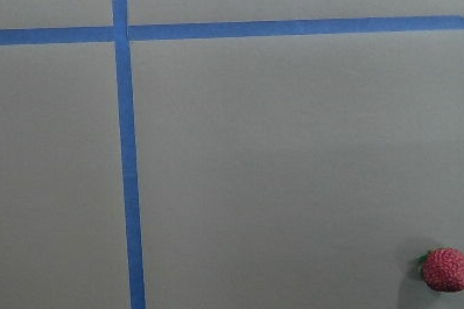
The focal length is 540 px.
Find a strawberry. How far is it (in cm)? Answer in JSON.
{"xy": [447, 272], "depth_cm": 35.4}
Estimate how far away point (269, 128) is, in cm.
36.6
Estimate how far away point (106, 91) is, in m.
0.356
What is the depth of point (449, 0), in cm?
37.0
